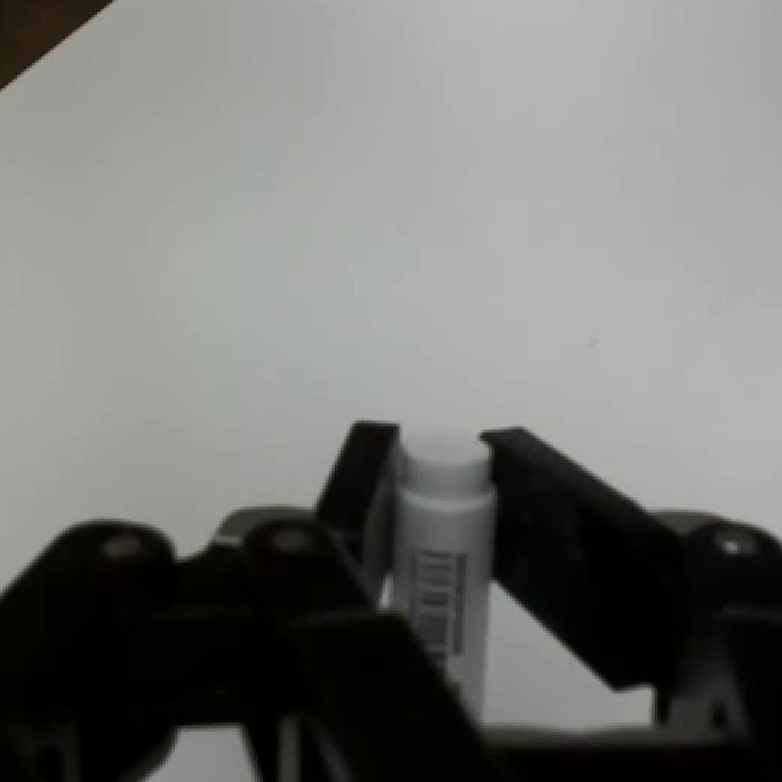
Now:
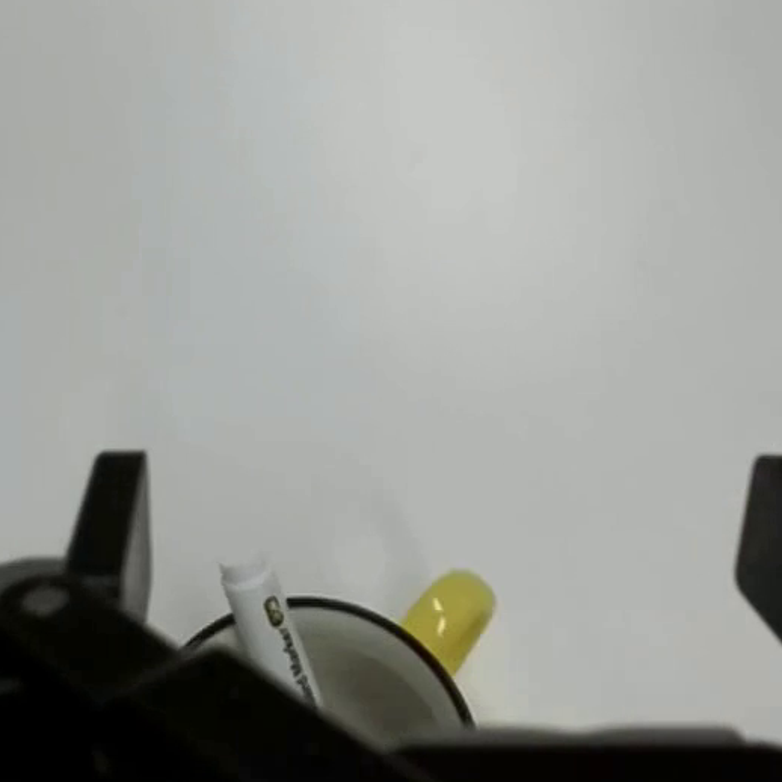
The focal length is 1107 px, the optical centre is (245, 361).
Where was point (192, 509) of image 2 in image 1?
hidden
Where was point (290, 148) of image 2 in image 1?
[395, 353]
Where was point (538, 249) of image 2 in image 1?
[675, 461]
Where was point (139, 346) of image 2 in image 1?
hidden
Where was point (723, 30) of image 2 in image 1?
out of view
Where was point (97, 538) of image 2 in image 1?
on the gripper
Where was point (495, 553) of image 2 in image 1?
out of view
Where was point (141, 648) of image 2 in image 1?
on the gripper
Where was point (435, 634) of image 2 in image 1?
out of view
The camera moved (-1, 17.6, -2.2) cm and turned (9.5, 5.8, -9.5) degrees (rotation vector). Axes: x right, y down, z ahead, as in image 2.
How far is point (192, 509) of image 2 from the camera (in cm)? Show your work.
Match in image 1: hidden, so can't triangulate
Estimated depth ≈ 42.6 cm
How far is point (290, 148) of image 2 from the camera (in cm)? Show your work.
Match in image 1: (395, 353)
Lens distortion: small
With the camera's turn undone = (395, 353) rotated by (-9.5, -5.8, 9.5) degrees = (268, 553)
Disparity in y = 553 − 148 = 405 px
Pixels from centre = 553 − 361 = 192 px
Depth = (focal length × move down − pixels from centre × move ahead) ÷ disparity = (1107 × 17.6 − 192 × (-2.2)) ÷ 405 = (19483.2 − (-422.4)) ÷ 405 = 19905.6 ÷ 405 = 49.1 cm
